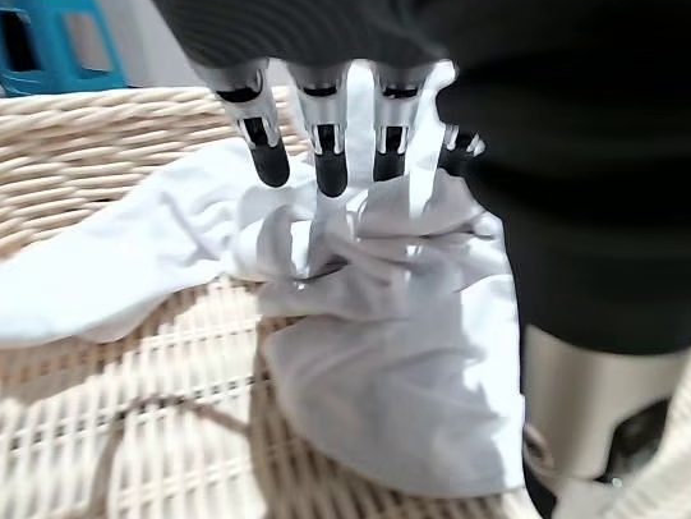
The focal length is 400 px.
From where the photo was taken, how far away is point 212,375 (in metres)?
0.164

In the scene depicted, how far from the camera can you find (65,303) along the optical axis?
0.165 meters

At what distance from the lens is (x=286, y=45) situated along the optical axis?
8.1cm

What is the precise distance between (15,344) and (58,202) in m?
0.077

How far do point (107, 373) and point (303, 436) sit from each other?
87mm

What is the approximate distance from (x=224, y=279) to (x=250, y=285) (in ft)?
0.046

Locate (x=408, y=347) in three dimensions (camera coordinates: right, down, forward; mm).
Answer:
(24, 33, 150)

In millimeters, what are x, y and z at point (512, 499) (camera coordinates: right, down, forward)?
(56, 80, 129)

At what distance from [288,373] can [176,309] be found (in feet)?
0.231

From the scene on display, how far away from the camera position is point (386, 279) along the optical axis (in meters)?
0.162

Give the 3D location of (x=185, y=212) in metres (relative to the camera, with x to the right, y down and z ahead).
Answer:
(-0.079, -0.023, 0.200)

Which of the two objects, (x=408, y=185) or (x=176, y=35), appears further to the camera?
(x=408, y=185)

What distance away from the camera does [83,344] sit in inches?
6.66

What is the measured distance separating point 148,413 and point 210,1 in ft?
0.462

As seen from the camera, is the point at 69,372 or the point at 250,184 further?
the point at 250,184

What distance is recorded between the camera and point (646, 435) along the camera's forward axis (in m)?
0.066

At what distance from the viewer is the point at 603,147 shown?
0.048 metres

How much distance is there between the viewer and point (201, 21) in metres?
0.076

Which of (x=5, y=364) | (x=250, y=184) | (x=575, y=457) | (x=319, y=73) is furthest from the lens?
(x=250, y=184)

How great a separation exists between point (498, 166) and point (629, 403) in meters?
0.043

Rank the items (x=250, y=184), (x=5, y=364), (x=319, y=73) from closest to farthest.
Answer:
(x=319, y=73), (x=5, y=364), (x=250, y=184)

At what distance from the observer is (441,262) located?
0.164 m
